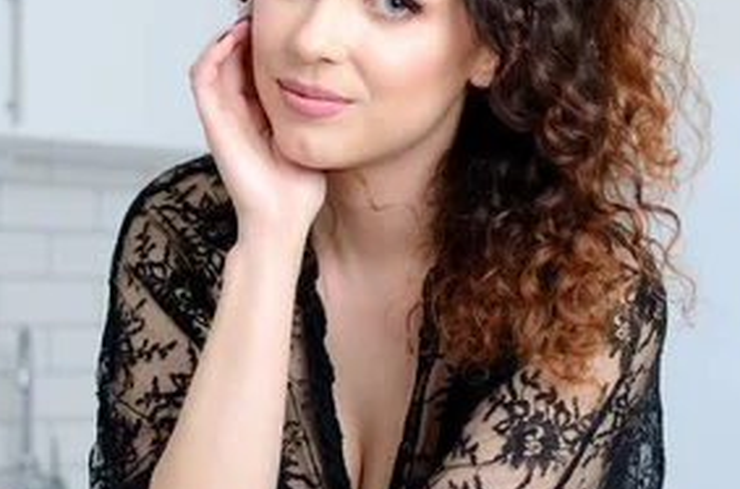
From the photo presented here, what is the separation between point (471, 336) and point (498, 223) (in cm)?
10

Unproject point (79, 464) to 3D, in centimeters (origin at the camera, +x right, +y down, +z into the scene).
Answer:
(-55, 42, 381)

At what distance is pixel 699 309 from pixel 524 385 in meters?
1.37

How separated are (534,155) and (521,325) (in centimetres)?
18

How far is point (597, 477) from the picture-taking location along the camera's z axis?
1.68 meters

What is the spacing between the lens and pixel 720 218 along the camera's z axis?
2970mm

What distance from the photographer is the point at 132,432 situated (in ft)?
5.93

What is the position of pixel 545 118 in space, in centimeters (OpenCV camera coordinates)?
(15, -11, 172)

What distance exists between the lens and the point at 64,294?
380 centimetres

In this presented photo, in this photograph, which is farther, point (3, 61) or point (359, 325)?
point (3, 61)

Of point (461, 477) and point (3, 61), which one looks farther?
point (3, 61)

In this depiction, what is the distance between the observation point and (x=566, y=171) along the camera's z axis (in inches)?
68.8

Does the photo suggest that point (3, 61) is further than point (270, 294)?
Yes

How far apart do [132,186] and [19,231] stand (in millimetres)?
279

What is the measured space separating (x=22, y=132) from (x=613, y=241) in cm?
178

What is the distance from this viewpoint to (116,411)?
1.83m

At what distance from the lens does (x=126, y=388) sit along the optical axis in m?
1.82

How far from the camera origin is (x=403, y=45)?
1.60m

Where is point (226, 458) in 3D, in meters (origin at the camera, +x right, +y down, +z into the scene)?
(-0.12, 0.17, 1.64)

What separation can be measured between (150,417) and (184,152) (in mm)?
1852

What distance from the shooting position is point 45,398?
377 centimetres
